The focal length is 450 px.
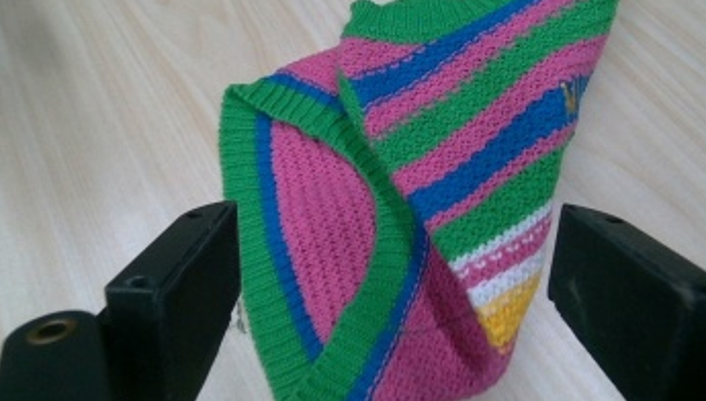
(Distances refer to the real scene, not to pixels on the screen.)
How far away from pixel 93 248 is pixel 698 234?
0.849 feet

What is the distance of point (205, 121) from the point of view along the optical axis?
0.708 feet

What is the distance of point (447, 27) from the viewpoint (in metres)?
0.199

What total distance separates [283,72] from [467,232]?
0.119m

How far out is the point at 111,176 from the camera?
0.210 m

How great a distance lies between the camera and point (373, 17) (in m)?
0.208

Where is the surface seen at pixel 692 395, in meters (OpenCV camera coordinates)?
(0.051, 0.029, 0.067)

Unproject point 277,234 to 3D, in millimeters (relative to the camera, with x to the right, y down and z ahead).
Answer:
(-32, 14, 189)

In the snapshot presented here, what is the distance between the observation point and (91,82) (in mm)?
229

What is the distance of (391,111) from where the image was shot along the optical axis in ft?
0.609

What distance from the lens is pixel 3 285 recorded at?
0.197m

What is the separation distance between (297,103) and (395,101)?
0.048 meters

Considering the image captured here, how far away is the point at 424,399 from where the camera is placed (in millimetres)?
163

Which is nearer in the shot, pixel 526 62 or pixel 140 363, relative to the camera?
pixel 140 363

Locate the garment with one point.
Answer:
[410,215]

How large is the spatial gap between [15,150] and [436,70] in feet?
0.685

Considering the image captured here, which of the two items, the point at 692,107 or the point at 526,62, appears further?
the point at 692,107

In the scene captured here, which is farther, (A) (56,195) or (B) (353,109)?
(A) (56,195)
